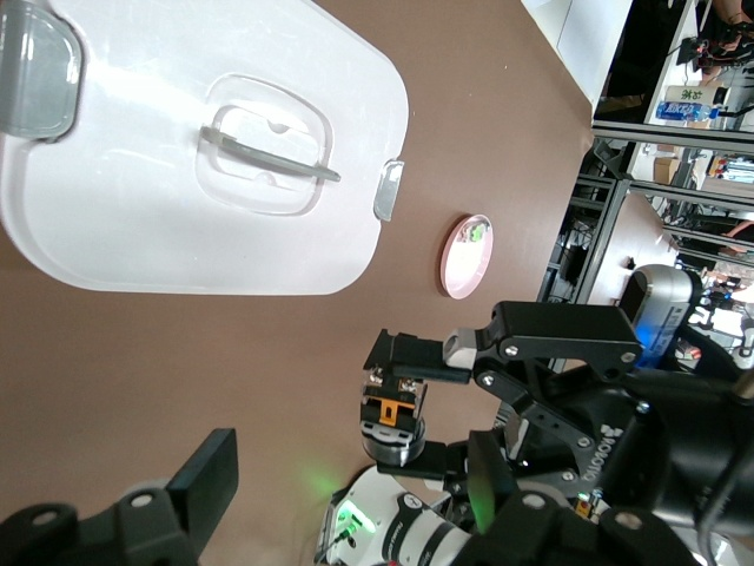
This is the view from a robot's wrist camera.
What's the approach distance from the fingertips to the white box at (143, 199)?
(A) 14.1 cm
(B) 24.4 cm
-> (A) 14.1 cm
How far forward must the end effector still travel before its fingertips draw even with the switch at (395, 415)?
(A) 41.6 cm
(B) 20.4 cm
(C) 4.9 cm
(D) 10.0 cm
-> (C) 4.9 cm
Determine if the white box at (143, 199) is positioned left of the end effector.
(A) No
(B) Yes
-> (B) Yes
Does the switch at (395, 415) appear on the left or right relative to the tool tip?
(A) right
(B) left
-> (A) right
